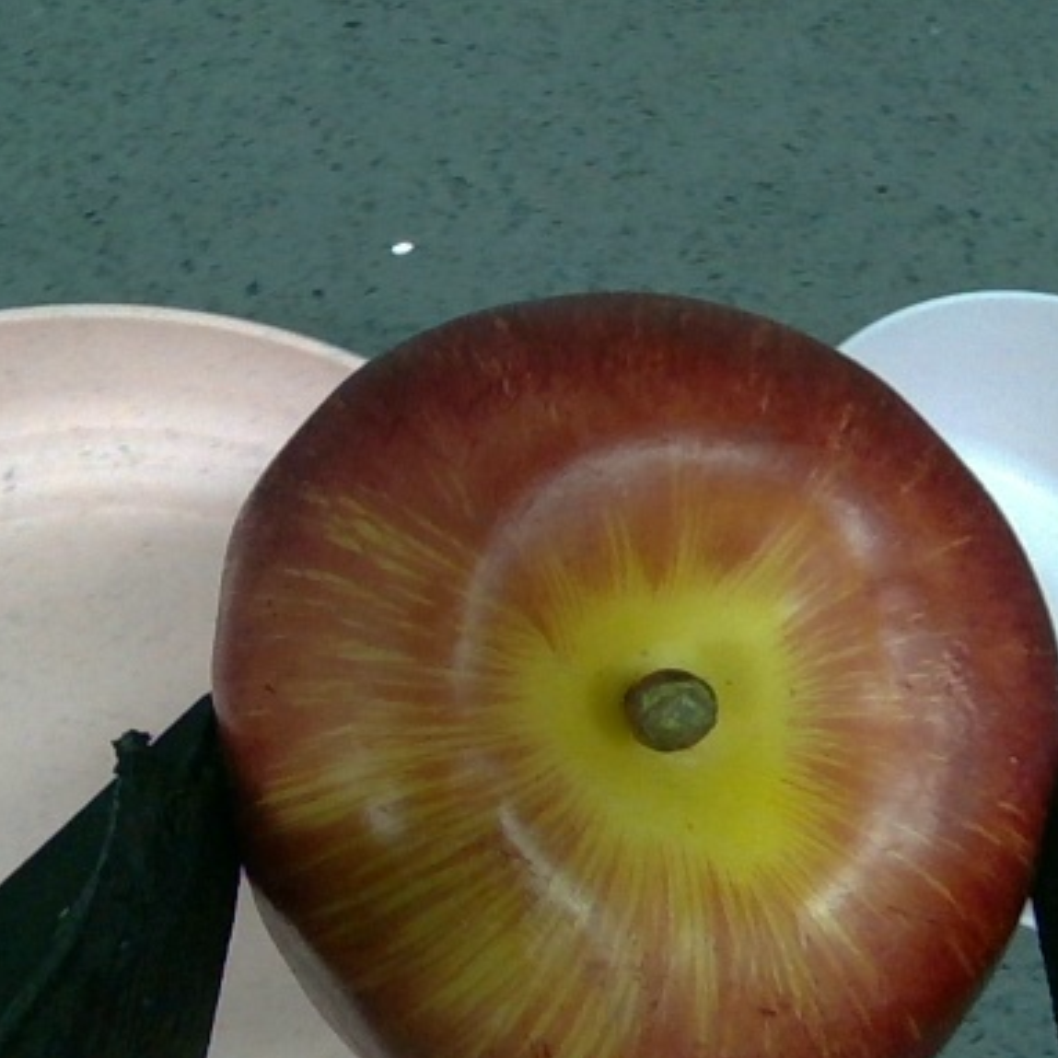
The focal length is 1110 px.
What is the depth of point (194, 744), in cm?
8.9
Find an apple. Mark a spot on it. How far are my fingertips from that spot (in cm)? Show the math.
Where the fingertips would meet: pixel (628, 743), depth ≈ 10.2 cm
Apple: pixel (639, 697), depth ≈ 8.2 cm
Ahead = object depth − fingertip depth = 8.2 − 10.2 = -2.0 cm
Right of the fingertips ≈ -0.1 cm
Down from the fingertips ≈ -0.7 cm
Straight-line distance = √(ahead² + right² + down²) = √((-2.0)² + (-0.1)² + (-0.7)²) = 2.1 cm
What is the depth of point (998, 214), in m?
0.284
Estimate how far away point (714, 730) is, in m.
0.084
